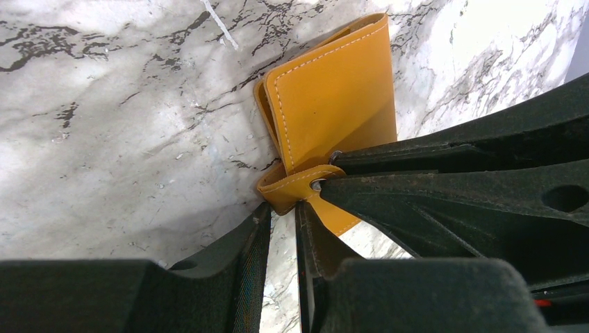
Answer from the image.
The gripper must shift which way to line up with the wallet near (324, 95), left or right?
right
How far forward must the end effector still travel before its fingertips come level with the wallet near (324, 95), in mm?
22 mm
